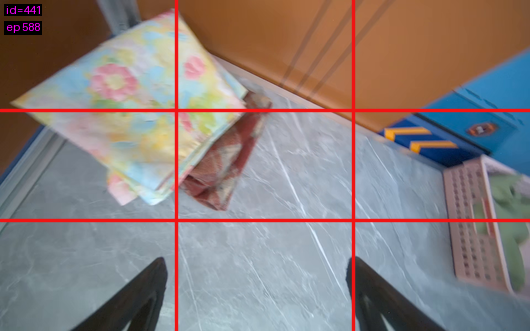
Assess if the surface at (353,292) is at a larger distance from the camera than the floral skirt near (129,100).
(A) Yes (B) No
(B)
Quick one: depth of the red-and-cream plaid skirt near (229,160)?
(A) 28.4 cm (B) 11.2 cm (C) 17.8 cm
(A)
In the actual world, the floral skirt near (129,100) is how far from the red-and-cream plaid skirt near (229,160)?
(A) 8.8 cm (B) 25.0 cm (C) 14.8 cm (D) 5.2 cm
(C)
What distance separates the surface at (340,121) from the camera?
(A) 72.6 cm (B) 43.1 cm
(B)
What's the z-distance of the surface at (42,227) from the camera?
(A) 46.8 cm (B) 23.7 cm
(B)
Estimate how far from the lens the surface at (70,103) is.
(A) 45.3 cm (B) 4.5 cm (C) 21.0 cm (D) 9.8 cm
(C)
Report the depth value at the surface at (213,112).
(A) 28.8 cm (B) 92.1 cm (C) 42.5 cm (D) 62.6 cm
(A)
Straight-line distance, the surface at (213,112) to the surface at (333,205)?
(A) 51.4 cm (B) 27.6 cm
(B)
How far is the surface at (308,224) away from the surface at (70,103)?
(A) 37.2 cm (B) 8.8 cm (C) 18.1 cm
(A)
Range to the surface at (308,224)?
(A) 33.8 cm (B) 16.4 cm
(A)
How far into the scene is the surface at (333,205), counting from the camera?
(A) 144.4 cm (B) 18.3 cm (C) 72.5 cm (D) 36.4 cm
(D)
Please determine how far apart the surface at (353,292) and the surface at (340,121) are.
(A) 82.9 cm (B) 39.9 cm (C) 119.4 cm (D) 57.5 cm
(B)
